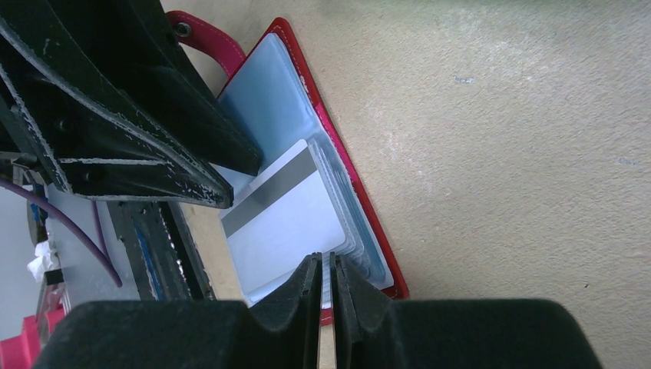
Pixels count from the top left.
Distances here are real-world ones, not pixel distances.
### Between the spot at pixel (269,240) and the spot at pixel (342,208), what's the distance?
5 centimeters.

### Between the spot at pixel (279,61) and the spot at pixel (370,295), what's the distance?
1: 13 centimeters
2: 22 centimeters
1

### Between the spot at pixel (597,233) and the spot at pixel (495,37), what's the distance?
1: 3 centimeters
2: 7 centimeters
3: 4 centimeters
4: 1 centimeter
2

### The spot at pixel (495,37) is how far from the camera?
1: 7 centimeters
2: 11 centimeters
2

### Would you say the spot at pixel (74,31) or the spot at pixel (597,233) is farther from the camera?
1: the spot at pixel (74,31)
2: the spot at pixel (597,233)
1

